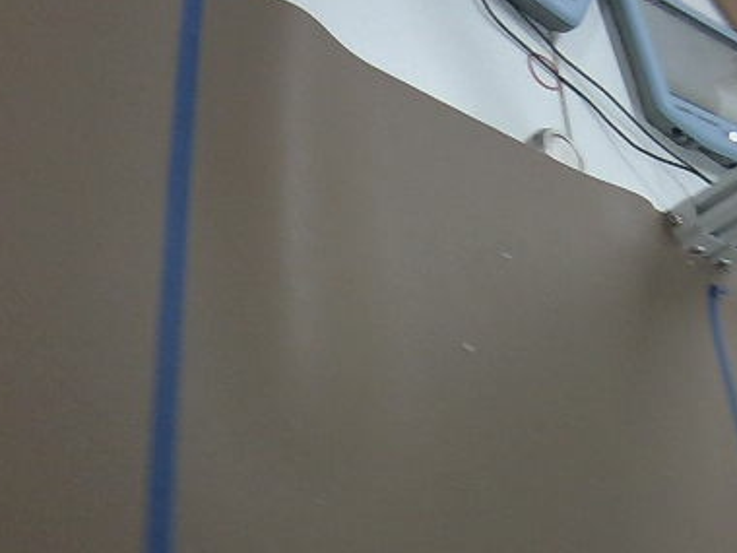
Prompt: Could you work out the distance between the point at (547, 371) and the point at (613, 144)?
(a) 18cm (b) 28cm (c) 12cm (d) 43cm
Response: (d) 43cm

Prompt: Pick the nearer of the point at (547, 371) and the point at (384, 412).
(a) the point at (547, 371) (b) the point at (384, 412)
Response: (b) the point at (384, 412)

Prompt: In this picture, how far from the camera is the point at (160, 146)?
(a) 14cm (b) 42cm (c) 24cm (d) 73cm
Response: (b) 42cm

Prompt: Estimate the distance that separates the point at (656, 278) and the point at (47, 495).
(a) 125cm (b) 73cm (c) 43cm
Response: (c) 43cm

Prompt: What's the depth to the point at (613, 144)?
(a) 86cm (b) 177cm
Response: (a) 86cm

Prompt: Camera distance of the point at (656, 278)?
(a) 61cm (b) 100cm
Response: (a) 61cm

